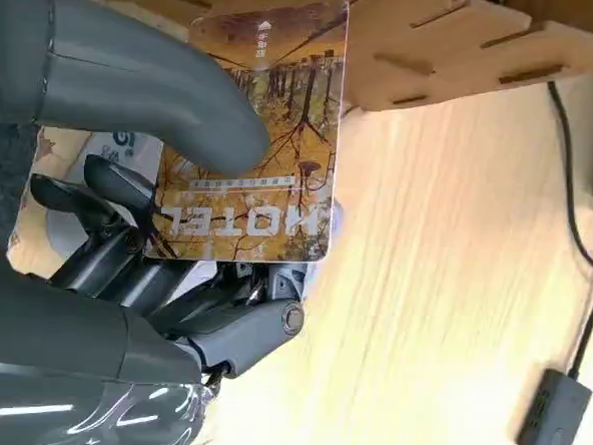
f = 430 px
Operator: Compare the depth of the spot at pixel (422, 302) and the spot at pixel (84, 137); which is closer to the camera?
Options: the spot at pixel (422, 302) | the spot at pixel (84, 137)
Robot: the spot at pixel (84, 137)
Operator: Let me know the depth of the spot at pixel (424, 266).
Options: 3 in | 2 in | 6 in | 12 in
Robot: 12 in
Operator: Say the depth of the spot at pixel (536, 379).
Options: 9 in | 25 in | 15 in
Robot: 15 in
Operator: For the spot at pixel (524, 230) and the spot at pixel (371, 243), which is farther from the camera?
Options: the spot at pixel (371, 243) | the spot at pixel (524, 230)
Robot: the spot at pixel (524, 230)
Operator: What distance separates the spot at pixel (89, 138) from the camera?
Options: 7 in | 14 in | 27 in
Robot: 7 in
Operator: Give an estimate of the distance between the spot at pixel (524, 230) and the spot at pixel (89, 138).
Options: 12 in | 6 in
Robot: 12 in
